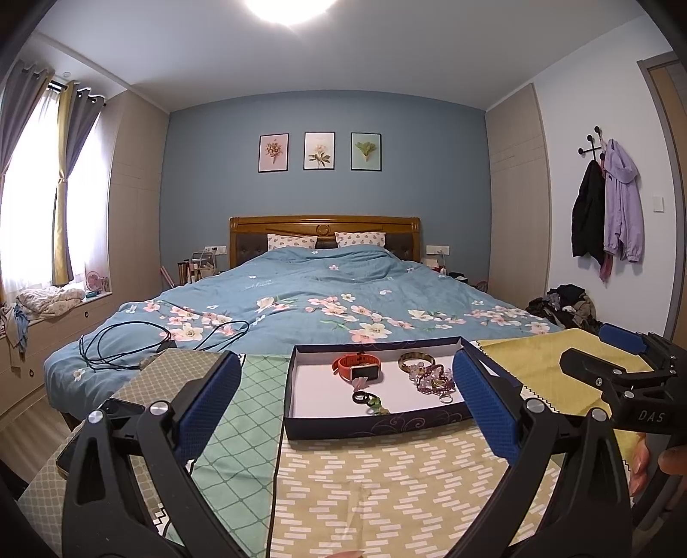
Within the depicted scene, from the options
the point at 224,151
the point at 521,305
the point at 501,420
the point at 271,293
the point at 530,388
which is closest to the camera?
the point at 501,420

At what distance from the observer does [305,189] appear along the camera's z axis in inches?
94.50

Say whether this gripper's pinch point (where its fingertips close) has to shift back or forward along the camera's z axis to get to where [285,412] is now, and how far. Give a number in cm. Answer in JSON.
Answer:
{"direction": "forward", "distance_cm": 11.3}

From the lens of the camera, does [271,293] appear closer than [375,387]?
No

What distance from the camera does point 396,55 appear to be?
1.575m

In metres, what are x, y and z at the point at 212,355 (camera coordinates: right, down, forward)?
(-0.236, 0.138, 0.410)

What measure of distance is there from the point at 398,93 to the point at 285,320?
2.669 metres

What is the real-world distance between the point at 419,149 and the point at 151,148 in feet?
9.317

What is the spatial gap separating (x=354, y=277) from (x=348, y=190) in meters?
1.121

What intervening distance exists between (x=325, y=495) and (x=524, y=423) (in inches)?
7.55

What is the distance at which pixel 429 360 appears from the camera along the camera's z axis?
16.35 inches

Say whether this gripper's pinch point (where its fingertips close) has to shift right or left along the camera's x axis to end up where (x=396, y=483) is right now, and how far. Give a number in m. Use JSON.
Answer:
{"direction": "right", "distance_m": 0.045}

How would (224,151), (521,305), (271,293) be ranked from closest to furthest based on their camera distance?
(271,293) < (521,305) < (224,151)

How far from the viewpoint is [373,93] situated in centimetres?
226.4

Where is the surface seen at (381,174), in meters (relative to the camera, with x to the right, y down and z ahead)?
(0.333, -0.991, 2.409)

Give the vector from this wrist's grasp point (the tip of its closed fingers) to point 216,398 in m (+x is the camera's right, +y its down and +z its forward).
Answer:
(-0.048, 0.010, -0.049)

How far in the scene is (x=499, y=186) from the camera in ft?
7.554

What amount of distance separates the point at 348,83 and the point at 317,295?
226.8cm

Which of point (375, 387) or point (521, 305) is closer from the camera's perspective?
point (375, 387)

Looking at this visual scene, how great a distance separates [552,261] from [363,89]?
2.401 m

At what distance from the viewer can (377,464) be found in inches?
8.14

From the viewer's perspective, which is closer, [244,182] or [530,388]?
[530,388]

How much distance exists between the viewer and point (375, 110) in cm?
229.8

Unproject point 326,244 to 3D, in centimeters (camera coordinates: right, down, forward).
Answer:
(-17.3, -28.6, 233.3)

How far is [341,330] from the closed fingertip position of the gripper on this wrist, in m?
0.564

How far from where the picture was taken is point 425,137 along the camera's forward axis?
2364mm

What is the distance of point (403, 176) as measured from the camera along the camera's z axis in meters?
2.420
